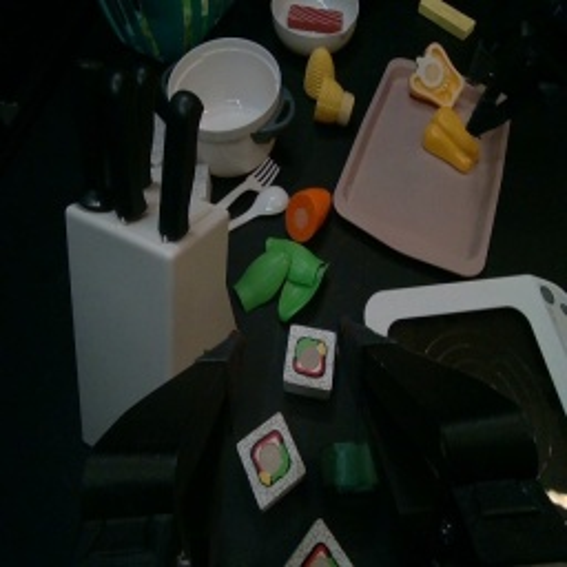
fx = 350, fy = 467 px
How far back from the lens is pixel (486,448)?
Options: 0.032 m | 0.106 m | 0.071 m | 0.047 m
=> 0.071 m
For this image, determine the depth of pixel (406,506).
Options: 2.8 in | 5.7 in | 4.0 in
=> 4.0 in
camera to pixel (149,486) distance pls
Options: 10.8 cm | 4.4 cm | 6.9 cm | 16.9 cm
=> 6.9 cm
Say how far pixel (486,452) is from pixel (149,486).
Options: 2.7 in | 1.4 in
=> 2.7 in
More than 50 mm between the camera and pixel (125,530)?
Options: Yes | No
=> Yes
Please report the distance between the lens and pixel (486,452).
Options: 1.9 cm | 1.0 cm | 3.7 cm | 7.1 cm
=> 7.1 cm
